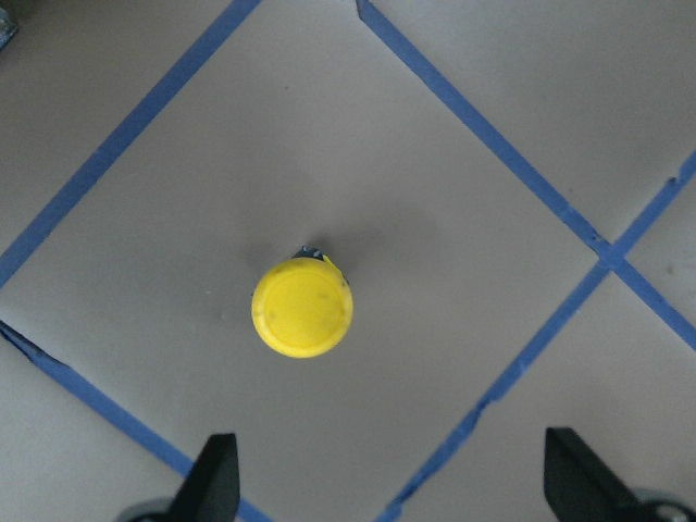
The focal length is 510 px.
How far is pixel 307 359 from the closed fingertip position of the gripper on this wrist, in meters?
0.12

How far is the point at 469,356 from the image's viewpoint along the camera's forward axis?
0.28 meters

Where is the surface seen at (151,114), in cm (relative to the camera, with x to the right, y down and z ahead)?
(-9.9, -7.3, 25.2)

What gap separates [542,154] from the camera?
280mm

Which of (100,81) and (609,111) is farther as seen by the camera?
(609,111)

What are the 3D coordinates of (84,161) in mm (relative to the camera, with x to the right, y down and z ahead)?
(-131, -49, 250)

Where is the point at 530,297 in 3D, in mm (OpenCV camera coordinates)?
(101, 20, 284)

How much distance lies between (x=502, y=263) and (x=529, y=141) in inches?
2.70

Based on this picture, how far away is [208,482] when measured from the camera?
0.390ft

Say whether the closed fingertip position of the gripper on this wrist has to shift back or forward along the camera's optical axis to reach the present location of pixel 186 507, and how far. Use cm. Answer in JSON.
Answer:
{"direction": "back", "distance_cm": 5.0}

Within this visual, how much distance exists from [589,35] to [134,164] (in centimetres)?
25.4

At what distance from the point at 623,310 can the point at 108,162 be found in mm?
292

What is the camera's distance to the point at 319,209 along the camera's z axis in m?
0.27

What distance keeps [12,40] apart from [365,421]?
0.857 ft

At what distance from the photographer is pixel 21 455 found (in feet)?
0.83

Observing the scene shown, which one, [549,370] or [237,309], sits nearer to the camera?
[237,309]

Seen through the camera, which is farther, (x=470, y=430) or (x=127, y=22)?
(x=470, y=430)

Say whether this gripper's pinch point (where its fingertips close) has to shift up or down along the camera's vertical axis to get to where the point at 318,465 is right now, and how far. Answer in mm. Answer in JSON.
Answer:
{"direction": "down", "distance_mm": 54}

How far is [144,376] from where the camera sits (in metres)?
0.26

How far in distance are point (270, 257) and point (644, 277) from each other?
0.704 ft

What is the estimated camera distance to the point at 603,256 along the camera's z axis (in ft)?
0.95

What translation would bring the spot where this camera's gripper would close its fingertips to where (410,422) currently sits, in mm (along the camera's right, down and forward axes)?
(22, 32, 120)

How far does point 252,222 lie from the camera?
0.26 metres

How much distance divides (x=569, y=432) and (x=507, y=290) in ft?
0.48

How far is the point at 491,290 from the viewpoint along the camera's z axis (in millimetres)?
281
